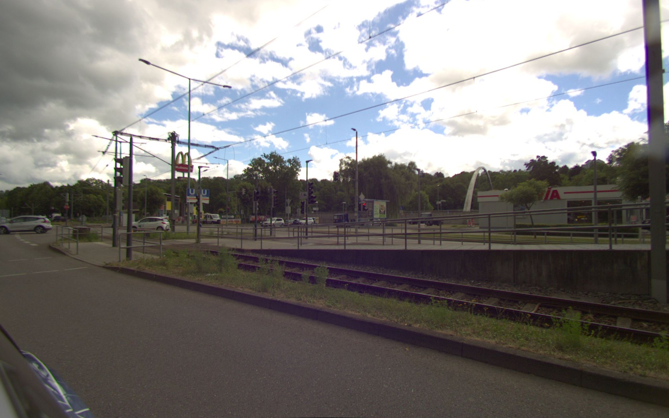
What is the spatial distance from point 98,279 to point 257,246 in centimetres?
987

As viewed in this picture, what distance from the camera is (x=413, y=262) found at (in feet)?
32.9

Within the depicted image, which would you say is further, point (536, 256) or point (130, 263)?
point (130, 263)

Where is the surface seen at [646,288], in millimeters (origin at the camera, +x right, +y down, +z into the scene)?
(6107, 1519, 6703)

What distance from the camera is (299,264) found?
12.2 metres

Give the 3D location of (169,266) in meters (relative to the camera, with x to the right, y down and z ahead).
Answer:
(-3.94, 1.40, 8.57)

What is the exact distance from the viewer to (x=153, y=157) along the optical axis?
86.4ft

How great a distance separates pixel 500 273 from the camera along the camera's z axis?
8400 mm

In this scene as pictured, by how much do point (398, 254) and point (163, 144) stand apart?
76.0ft

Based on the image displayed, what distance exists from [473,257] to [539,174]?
81.9 meters

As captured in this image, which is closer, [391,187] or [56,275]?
[56,275]

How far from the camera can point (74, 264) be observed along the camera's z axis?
1159 centimetres

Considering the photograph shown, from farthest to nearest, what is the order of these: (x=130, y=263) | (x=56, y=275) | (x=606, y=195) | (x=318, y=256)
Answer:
(x=606, y=195) → (x=318, y=256) → (x=130, y=263) → (x=56, y=275)

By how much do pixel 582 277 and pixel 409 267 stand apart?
411cm

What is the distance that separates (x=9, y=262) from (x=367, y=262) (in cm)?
1250

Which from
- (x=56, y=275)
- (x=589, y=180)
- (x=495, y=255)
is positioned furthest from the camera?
(x=589, y=180)

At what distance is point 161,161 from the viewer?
26.7 m

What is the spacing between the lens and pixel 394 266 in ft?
34.1

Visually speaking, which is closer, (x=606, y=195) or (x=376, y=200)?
(x=606, y=195)

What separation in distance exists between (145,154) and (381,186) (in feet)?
153

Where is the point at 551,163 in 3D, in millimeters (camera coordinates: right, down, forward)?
(47993, -9279, 75208)

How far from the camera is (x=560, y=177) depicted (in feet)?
243

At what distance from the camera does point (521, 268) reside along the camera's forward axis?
813cm
